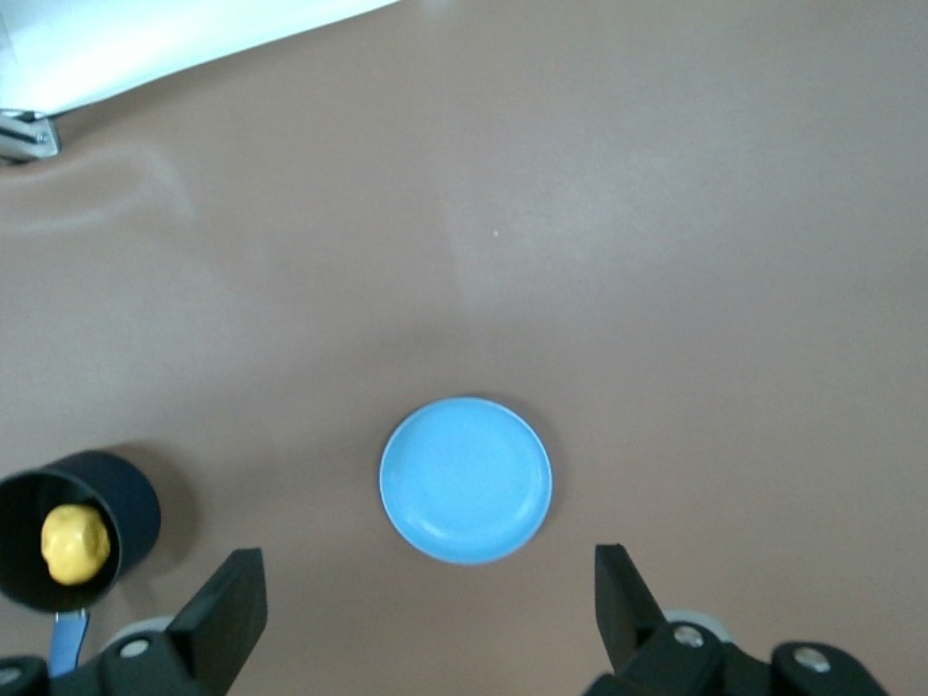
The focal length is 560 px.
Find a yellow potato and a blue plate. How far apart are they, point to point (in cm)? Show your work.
Yellow potato: at (76, 540), depth ~ 63.7 cm
Blue plate: at (466, 467), depth ~ 66.1 cm
Gap in the image plane ~ 45.5 cm
Depth gap = 66.1 - 63.7 = 2.4 cm
Total distance = sqrt(gap in the image plane**2 + depth gap**2) = sqrt(45.5**2 + 2.4**2) = 45.6 cm
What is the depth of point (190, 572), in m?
0.71
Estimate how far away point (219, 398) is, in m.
0.68
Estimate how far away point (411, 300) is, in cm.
64.6
